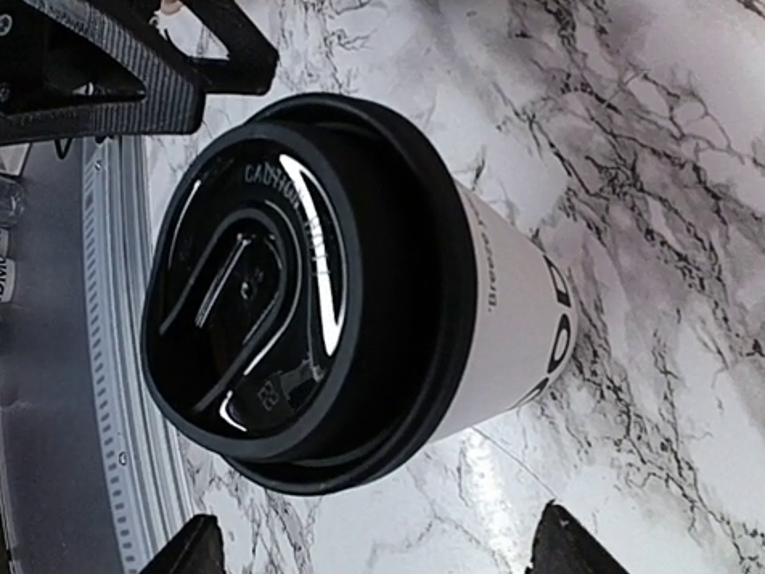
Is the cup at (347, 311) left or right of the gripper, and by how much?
0.5 centimeters left
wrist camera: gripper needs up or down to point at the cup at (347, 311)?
up
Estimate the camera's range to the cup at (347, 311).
9.1 centimeters
